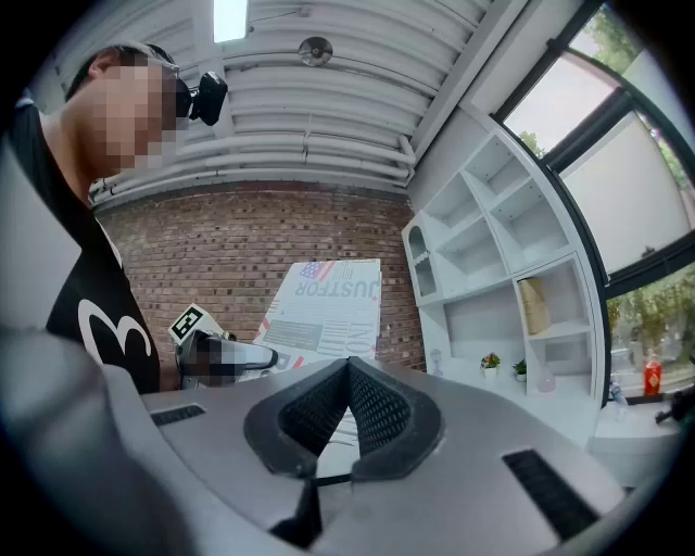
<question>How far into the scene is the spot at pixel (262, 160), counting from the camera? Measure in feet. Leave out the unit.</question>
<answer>3.8</answer>
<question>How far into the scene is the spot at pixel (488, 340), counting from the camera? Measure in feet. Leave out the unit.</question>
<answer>2.8</answer>
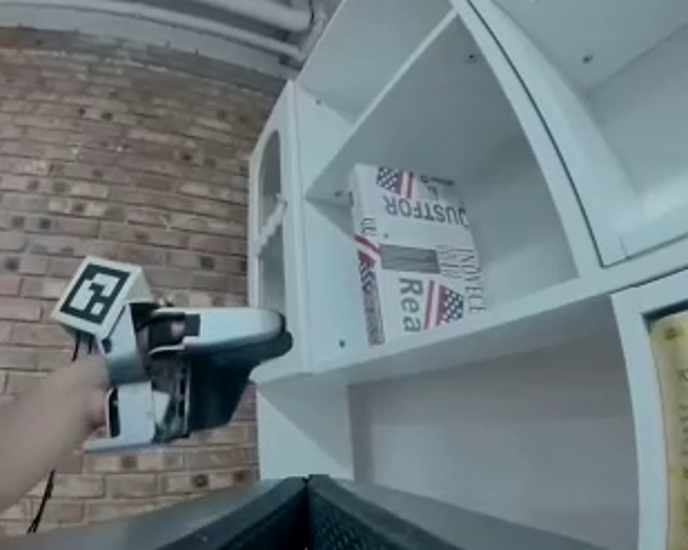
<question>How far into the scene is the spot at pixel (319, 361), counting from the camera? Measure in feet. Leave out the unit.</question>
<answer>1.7</answer>
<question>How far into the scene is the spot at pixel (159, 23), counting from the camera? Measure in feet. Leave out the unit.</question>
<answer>3.5</answer>
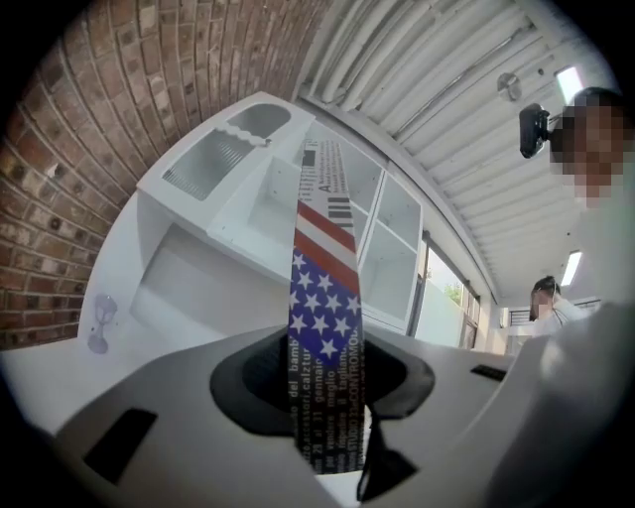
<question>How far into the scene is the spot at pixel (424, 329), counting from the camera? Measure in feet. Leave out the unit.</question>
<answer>4.7</answer>
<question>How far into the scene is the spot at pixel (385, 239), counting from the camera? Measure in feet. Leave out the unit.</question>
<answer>2.0</answer>
